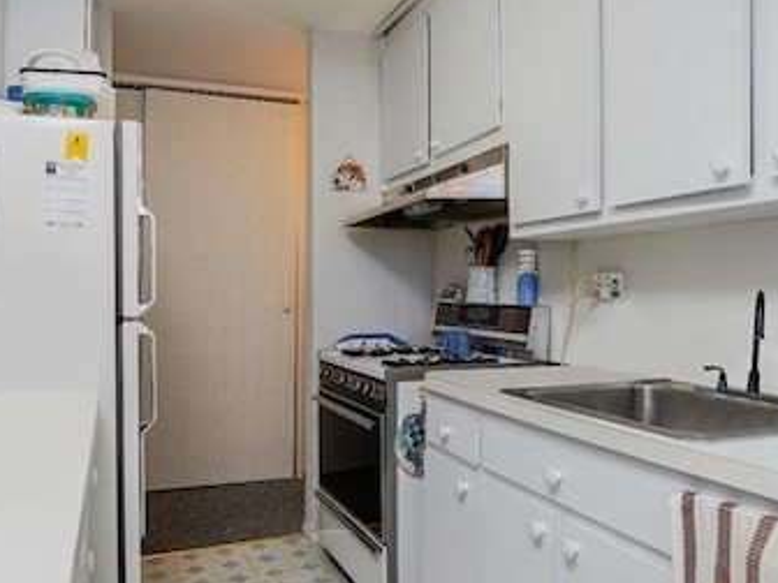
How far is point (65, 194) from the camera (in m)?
1.69
